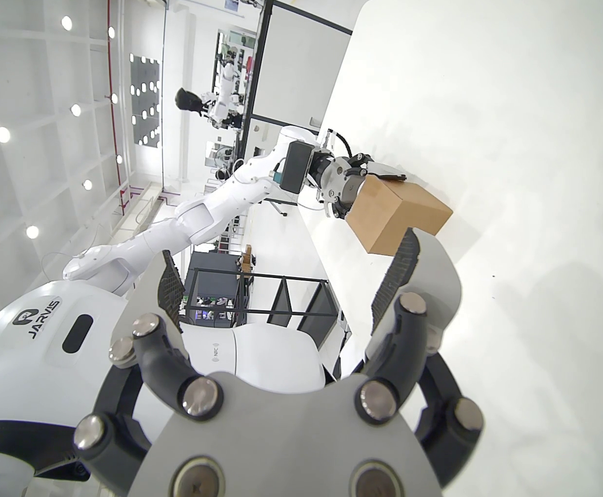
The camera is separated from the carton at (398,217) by 28 cm.
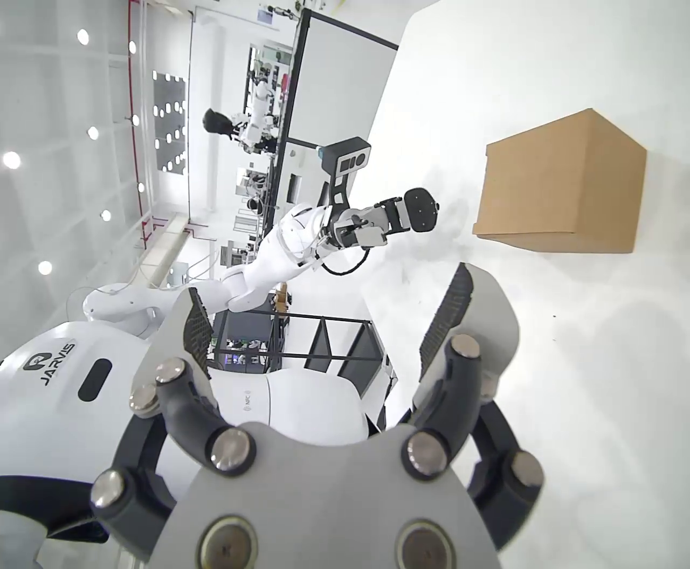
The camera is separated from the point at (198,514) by 5 cm.
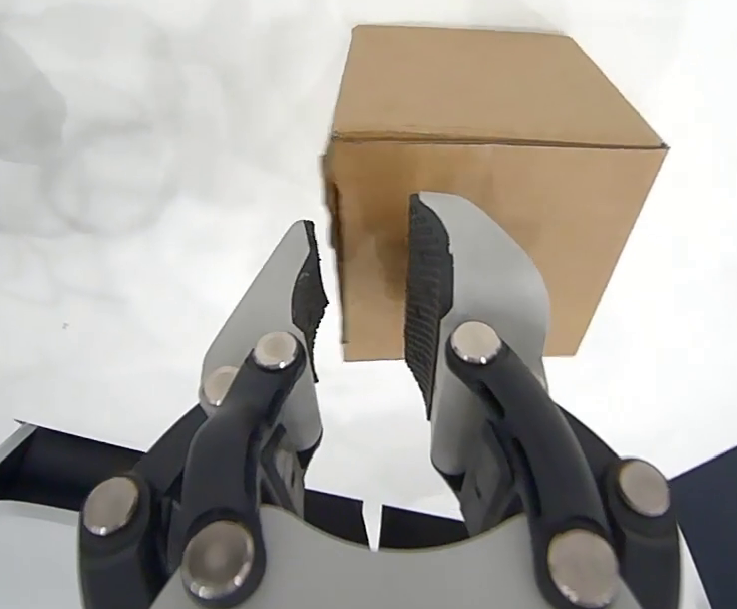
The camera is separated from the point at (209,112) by 19 cm.
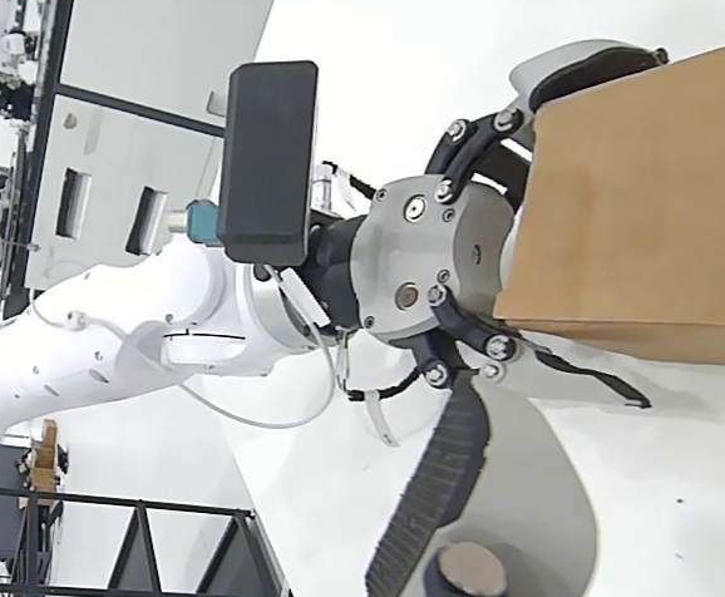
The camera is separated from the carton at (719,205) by 20 cm.
